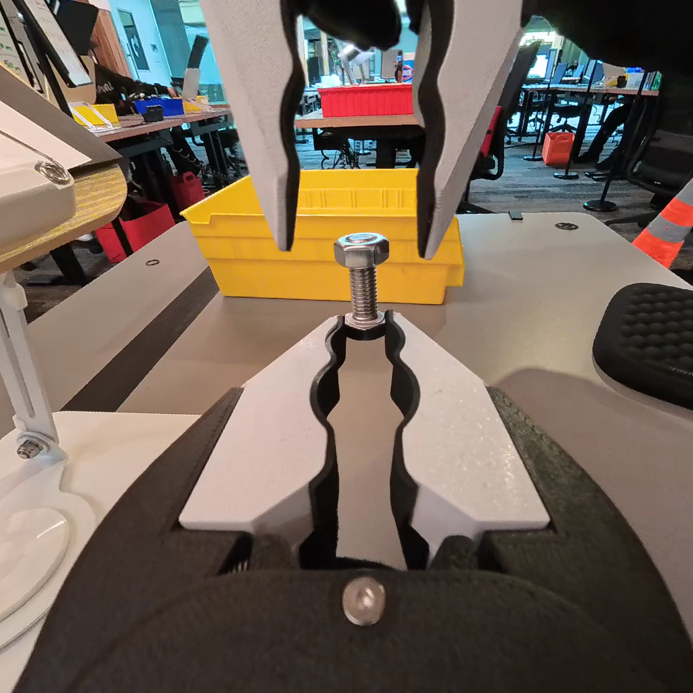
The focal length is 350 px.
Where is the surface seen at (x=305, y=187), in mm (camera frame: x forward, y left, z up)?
(533, 59, 234)

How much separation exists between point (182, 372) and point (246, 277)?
5.45 inches

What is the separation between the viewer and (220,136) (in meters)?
3.949

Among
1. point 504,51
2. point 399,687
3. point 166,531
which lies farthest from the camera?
point 504,51

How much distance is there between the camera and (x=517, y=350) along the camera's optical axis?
1.056 ft

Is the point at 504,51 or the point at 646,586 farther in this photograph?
the point at 504,51

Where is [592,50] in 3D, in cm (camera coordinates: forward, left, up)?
(21.3, -15.1, 18.2)

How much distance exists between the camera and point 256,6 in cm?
9.1

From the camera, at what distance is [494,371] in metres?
0.301

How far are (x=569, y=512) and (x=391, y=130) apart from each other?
177.7 centimetres

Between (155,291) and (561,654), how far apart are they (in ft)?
1.695

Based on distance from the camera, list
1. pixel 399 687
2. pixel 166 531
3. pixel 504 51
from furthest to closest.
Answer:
1. pixel 504 51
2. pixel 166 531
3. pixel 399 687

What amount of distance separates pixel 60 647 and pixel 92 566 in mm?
11

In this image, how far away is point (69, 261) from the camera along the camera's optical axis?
209.2 cm

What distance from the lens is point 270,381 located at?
97 millimetres

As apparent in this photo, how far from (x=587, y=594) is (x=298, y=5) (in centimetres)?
15.9

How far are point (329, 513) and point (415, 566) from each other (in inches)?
2.16

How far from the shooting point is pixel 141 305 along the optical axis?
44.2cm

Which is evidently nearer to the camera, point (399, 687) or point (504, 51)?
point (399, 687)

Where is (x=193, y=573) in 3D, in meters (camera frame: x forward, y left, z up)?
(0.056, 0.024, -0.036)

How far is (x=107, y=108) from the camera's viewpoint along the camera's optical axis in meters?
2.380

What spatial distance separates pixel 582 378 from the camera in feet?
0.941
